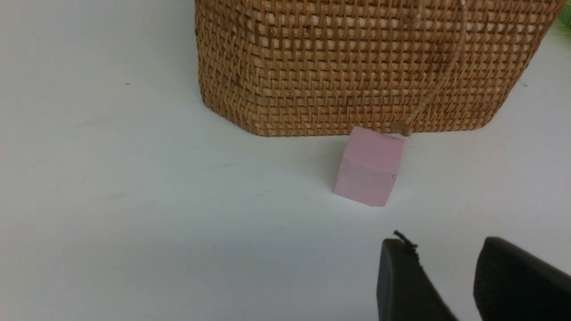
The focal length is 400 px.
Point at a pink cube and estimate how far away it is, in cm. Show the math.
Pixel: (373, 150)
Endpoints: (359, 201), (379, 133)
Size in the image = √((379 - 359)² + (201 - 133)²) = 71 px
Real size ≈ 4.6 cm
Distance from the camera = focal length · real size / size in the image = 400 · 4.6 / 71 = 25.9 cm
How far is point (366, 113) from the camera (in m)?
0.297
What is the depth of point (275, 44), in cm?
24.7
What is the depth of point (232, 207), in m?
0.254
